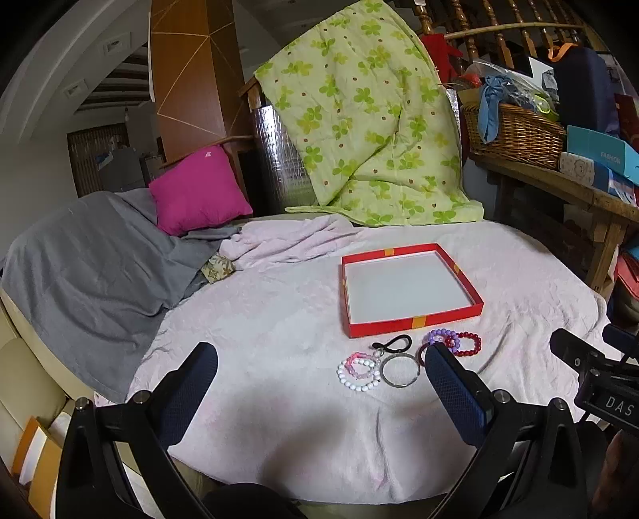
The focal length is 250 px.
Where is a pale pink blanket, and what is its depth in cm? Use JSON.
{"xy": [264, 244], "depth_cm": 79.9}
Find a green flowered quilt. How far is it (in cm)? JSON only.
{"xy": [362, 107], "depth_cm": 87.9}
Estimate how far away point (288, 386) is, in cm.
36.2
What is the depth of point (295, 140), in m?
1.026
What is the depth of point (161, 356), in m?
0.457
